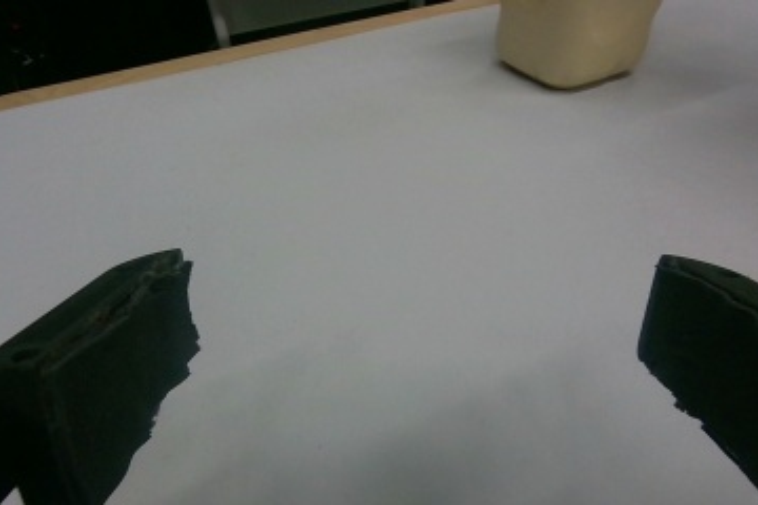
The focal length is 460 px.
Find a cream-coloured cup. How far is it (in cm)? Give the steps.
Position in the image: (571, 43)
Opposite edges: (497, 44), (645, 44)
Size in the image = 645 - 497 = 148 px
Actual size ≈ 9.6 cm
Distance from the camera = focal length * actual size / size in the image = 460 * 9.6 / 148 = 29.8 cm
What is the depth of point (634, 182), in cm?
23.2
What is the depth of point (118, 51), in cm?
149.9
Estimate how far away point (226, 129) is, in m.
0.296
